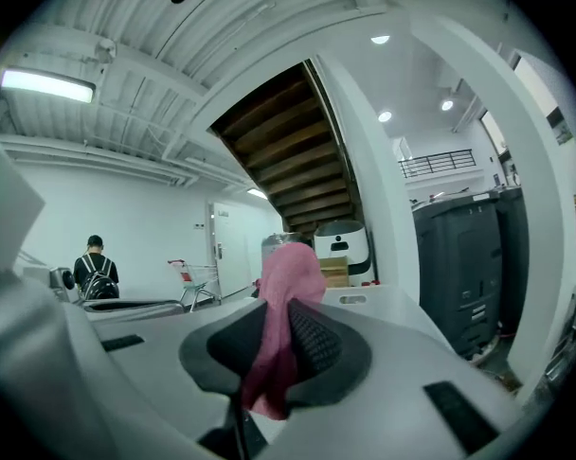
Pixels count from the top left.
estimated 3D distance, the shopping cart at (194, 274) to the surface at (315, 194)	2.20 meters.
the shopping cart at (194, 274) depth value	1.88 meters.
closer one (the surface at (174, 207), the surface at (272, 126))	The surface at (272, 126).
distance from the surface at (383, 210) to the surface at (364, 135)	0.41 meters.
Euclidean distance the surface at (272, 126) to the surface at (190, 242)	2.27 meters.
